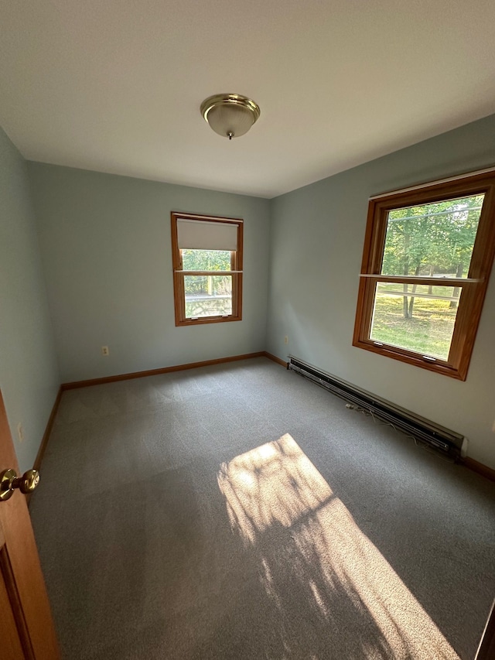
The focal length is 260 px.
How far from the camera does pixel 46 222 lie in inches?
101

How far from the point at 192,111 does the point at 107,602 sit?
2589mm

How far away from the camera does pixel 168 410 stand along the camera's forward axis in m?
2.59

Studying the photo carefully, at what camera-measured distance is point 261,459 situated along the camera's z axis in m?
1.96

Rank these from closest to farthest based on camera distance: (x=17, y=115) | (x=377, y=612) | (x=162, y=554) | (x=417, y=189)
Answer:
1. (x=377, y=612)
2. (x=162, y=554)
3. (x=17, y=115)
4. (x=417, y=189)

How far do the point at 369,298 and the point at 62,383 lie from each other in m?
3.43

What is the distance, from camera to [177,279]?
10.8 ft

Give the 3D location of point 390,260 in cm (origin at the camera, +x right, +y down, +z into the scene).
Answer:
(128, -63, 235)

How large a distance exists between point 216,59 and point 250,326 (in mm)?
3023

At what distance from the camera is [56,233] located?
2.62m

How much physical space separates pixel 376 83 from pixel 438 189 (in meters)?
0.96

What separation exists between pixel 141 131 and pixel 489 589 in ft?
10.7

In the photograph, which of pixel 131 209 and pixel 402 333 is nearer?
pixel 402 333

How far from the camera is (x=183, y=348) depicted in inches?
140

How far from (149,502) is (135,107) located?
2.41 metres

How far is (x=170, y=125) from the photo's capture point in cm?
179

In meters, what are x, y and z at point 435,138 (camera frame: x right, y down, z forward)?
(1.37, -1.39, 1.89)

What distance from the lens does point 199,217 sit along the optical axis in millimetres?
3248

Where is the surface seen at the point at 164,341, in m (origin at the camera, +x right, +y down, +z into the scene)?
(-1.09, 0.15, 3.42)

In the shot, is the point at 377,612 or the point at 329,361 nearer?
the point at 377,612

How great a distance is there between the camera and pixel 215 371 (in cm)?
355

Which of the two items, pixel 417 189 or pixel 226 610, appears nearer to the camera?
pixel 226 610

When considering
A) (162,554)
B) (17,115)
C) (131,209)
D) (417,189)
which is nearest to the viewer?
(162,554)
